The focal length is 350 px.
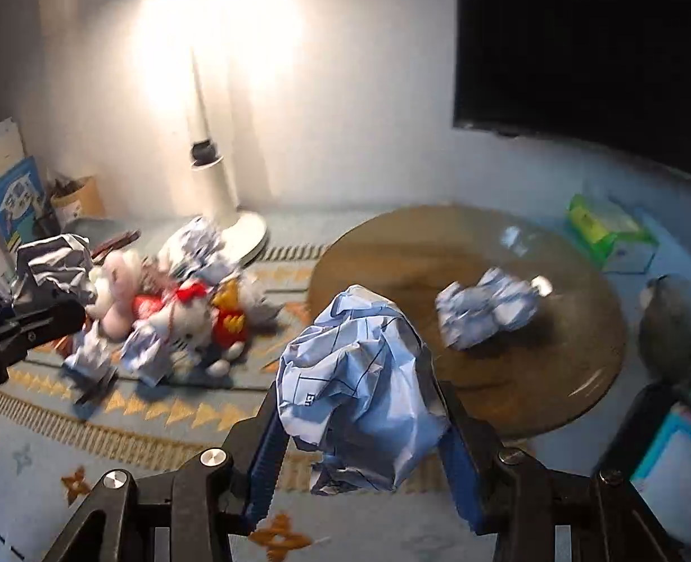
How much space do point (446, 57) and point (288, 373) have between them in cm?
43.0

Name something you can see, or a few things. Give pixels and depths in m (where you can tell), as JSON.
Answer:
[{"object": "brown bowl", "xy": [569, 397]}, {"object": "blue-lined paper ball", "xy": [362, 391], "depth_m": 0.089}, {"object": "lamp", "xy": [209, 172], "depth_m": 0.402}]

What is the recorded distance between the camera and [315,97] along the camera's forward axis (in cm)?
40.6

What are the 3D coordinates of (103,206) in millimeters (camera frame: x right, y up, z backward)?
(-439, 140, -507)

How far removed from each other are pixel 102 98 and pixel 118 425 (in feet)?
1.588

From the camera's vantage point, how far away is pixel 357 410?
88mm

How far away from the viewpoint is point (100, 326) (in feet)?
1.115

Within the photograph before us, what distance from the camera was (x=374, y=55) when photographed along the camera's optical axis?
0.366 m

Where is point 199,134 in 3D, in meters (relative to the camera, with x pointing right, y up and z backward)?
(-0.182, 0.184, -0.379)

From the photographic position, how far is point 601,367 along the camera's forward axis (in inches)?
7.22

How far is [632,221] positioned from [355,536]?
49.6cm

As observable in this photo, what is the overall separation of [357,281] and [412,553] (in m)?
0.233

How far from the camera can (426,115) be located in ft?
1.348

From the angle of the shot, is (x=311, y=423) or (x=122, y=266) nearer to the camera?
(x=311, y=423)

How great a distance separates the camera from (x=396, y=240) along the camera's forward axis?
0.348 meters

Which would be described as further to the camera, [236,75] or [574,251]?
[236,75]

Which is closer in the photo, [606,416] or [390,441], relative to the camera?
[390,441]

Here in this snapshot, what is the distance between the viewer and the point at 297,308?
34.5 cm
